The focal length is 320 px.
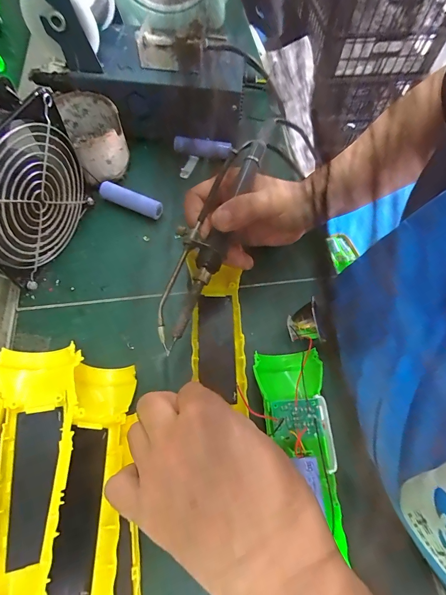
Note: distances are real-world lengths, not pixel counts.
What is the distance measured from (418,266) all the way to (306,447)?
13.7 cm

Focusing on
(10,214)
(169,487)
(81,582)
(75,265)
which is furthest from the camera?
(75,265)

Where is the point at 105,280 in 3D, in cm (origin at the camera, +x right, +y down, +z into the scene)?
(-11.0, -1.6, 29.8)

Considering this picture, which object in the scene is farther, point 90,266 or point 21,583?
point 90,266

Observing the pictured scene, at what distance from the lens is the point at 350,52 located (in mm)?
1004

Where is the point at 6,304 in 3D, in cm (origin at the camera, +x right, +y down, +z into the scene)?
(-18.8, 0.6, 27.5)

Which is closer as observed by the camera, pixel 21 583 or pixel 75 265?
pixel 21 583

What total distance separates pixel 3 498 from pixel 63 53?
14.67 inches

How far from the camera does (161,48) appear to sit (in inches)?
13.29

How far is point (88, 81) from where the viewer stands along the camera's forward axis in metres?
0.324

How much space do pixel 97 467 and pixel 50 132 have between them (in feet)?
0.840

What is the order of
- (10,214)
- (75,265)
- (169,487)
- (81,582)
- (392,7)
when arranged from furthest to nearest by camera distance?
(392,7)
(75,265)
(10,214)
(81,582)
(169,487)

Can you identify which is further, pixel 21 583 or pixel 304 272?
pixel 304 272

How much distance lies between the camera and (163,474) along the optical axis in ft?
0.525

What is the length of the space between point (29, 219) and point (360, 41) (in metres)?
1.188

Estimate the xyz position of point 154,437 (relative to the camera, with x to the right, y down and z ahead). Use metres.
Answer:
(-0.037, 0.075, 0.171)

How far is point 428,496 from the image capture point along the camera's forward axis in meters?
0.141

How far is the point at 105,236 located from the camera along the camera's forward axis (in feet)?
1.037

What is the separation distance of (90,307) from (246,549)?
0.218 metres

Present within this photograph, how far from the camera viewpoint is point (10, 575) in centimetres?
19.1

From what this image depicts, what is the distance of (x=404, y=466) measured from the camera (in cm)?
16.2

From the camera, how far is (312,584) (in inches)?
4.85

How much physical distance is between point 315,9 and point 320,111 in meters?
0.314
